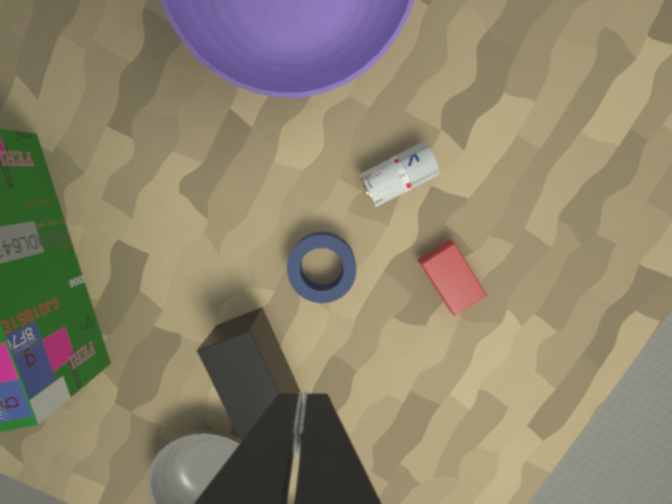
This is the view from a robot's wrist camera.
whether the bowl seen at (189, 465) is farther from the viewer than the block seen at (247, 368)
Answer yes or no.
Yes.
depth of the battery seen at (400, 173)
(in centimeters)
28.2 centimeters.
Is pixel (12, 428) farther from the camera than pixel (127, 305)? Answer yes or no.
No.
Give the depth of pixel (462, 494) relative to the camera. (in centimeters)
35.7 centimeters.
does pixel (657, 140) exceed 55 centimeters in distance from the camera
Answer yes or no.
No.
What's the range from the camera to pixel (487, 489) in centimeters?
35.7 centimeters.
